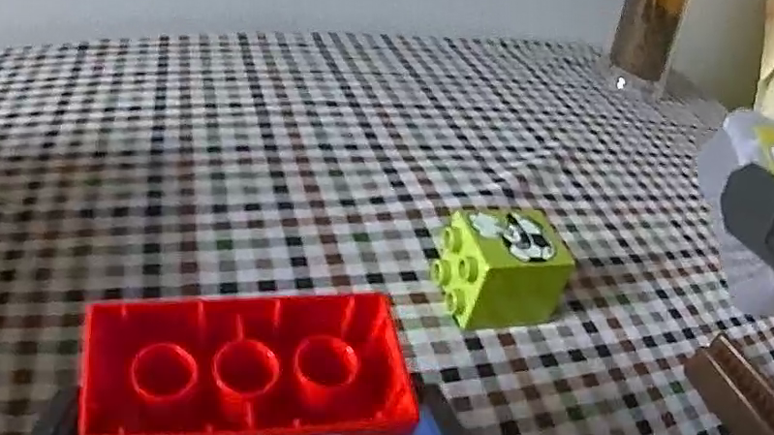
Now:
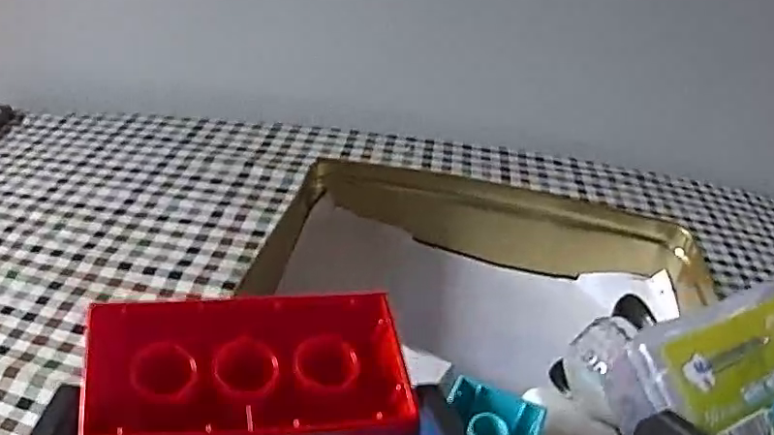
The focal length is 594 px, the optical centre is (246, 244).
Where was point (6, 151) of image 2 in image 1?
out of view
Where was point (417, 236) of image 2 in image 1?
out of view
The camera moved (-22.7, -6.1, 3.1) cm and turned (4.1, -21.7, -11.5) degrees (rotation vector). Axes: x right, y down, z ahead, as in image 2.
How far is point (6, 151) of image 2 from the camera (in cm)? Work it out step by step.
In image 1: out of view, so can't triangulate
Depth by eye ≈ 41.4 cm
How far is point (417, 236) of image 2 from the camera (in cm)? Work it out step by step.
In image 1: out of view, so can't triangulate
Depth by eye ≈ 28.8 cm
